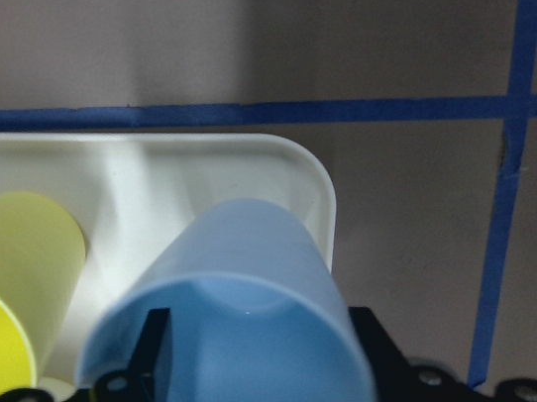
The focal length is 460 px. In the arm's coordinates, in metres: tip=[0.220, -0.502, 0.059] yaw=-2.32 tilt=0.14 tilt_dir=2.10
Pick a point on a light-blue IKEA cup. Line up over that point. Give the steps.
Light-blue IKEA cup: pixel (263, 332)
Spot straight below the gripper: (255, 277)
Offset right in the image ≈ 0.002 m
Offset up in the image ≈ -0.016 m
Image right, in the arm's axes = (cos(yaw), sin(yaw)) = (cos(-2.32), sin(-2.32)) = (-0.681, -0.732)
Image up, in the arm's axes = (-sin(yaw), cos(yaw)) = (0.732, -0.681)
Move = offset right * image right + offset up * image up = 0.002 * (-0.681, -0.732) + (-0.016) * (0.732, -0.681) = (-0.013, 0.009) m
Target = tip + move = (0.220, -0.502) + (-0.013, 0.009) = (0.207, -0.493) m
Distance to move = sqrt((-0.013)^2 + 0.009^2) = 0.016 m
Already lined up (within 0.02 m)? 0.016 < 0.02, so yes
